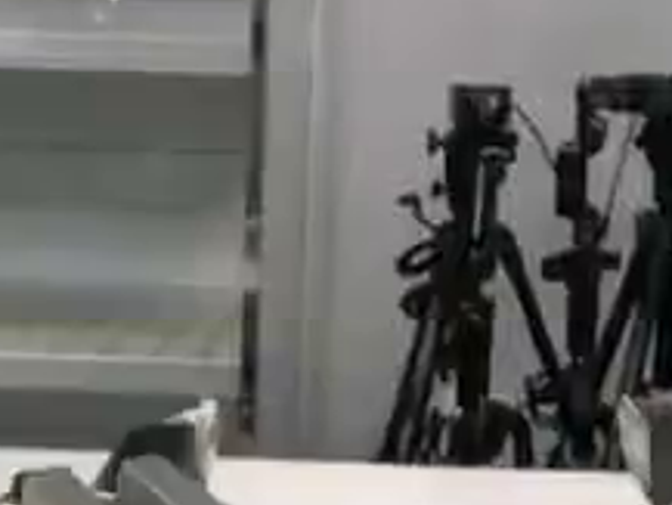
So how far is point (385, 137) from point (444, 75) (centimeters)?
14 centimeters
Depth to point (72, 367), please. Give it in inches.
46 inches
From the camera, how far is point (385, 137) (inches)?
66 inches
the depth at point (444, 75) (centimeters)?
168 centimeters
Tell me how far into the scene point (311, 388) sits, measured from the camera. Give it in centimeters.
172 centimeters
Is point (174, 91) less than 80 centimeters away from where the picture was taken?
no
